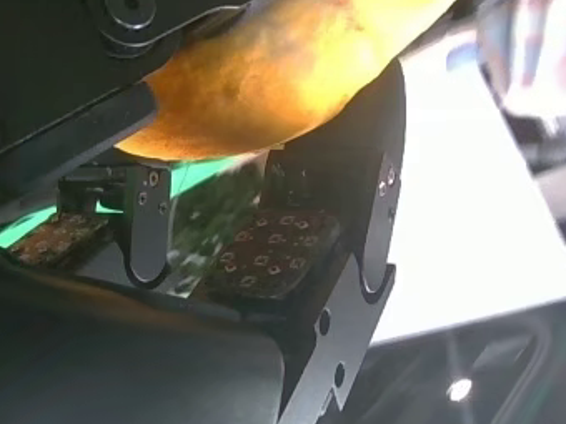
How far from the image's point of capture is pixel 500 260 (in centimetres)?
234.4

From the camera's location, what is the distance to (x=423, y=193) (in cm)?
244.7

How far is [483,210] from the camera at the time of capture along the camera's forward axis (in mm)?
2326

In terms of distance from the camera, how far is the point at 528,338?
14.383 ft

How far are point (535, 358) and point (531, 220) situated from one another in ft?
6.795

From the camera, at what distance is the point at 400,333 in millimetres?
2706

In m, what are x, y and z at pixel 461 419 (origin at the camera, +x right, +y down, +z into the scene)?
(1.072, 1.244, 3.890)

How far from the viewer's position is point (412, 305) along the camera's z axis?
2.629 metres

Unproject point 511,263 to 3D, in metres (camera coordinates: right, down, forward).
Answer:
(0.824, 0.185, 2.319)

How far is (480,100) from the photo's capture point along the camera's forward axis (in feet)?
7.272

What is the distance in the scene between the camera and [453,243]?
7.987ft

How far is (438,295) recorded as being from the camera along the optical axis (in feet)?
8.340

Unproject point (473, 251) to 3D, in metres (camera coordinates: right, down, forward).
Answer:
(0.708, 0.147, 2.397)
